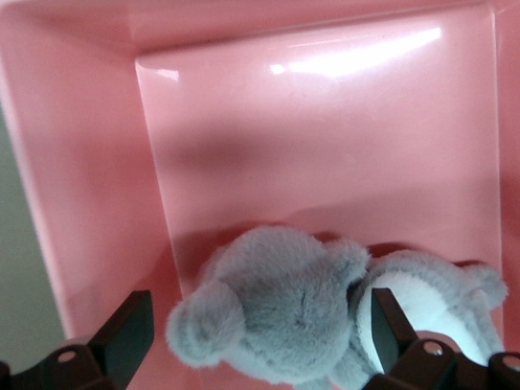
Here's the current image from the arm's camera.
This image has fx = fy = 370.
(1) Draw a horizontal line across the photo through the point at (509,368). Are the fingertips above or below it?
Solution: Above
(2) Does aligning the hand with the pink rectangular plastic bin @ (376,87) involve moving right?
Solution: Yes
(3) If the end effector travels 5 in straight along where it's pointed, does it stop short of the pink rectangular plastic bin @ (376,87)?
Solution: No
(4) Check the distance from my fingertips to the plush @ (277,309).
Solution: 2.4 cm
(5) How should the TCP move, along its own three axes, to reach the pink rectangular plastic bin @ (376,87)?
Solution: Right by 6.6 cm / up by 9.7 cm / forward by 7.0 cm
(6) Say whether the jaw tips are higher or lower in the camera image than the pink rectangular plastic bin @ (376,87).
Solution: Lower
